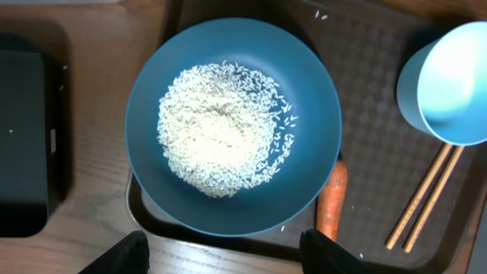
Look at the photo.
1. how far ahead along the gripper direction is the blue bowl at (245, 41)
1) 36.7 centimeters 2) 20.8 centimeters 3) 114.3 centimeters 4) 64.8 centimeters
2) 20.8 centimeters
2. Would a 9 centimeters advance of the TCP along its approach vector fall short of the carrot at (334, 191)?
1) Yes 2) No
1) Yes
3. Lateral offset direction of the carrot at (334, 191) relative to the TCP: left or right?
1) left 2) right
2) right
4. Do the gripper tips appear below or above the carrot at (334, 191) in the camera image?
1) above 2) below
2) below
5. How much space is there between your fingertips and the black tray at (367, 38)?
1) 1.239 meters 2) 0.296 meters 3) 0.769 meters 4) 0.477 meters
2) 0.296 meters
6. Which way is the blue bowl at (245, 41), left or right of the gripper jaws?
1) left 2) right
2) right
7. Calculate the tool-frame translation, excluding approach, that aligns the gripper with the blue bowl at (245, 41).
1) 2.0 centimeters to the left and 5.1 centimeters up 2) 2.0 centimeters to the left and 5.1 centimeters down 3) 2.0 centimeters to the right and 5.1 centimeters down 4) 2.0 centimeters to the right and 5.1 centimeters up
4) 2.0 centimeters to the right and 5.1 centimeters up
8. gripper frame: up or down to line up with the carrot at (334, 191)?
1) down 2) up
1) down
